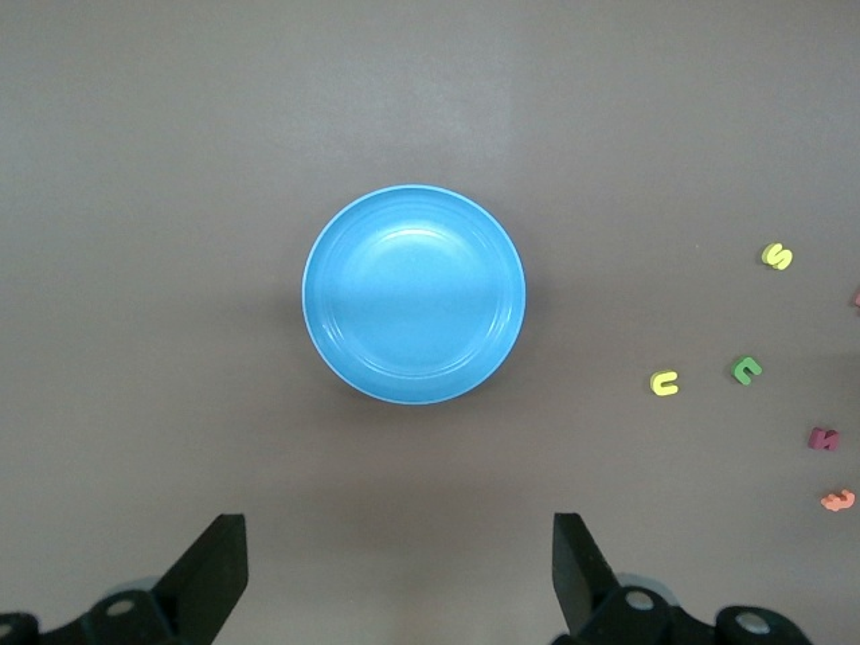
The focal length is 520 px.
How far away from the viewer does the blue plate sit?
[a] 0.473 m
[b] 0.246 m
[a] 0.473 m
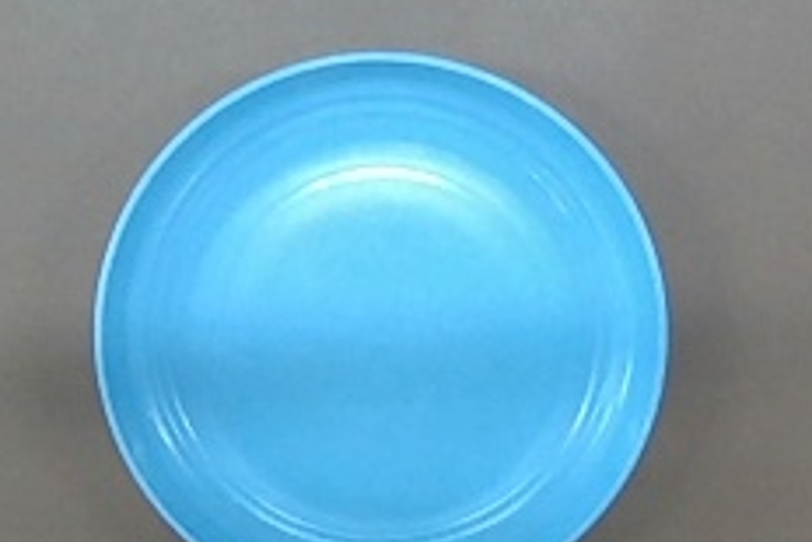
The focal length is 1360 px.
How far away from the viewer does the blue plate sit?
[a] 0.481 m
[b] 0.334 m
[a] 0.481 m
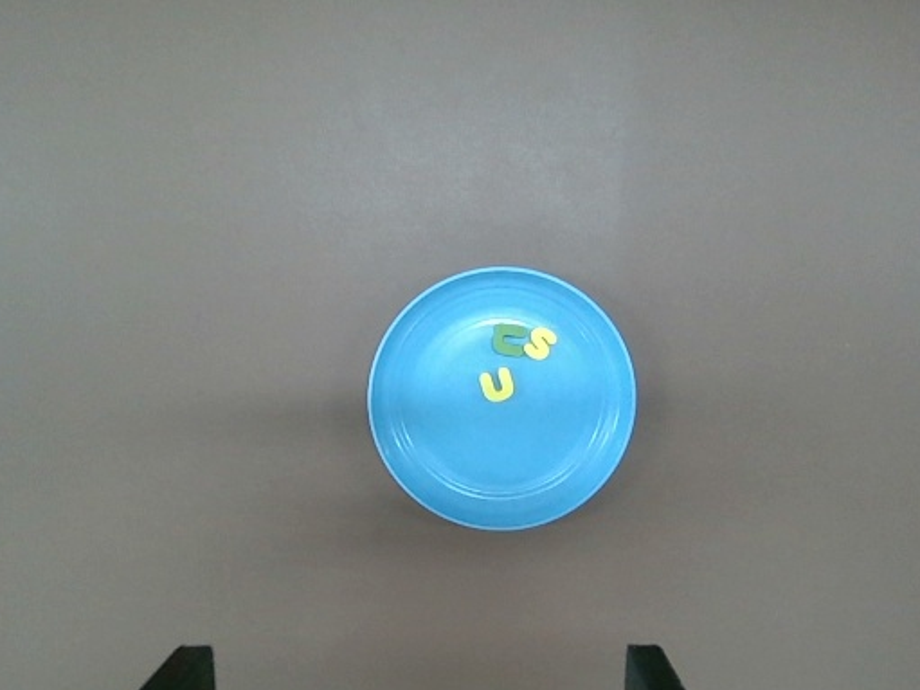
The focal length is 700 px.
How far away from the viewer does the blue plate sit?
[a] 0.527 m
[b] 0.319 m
[a] 0.527 m
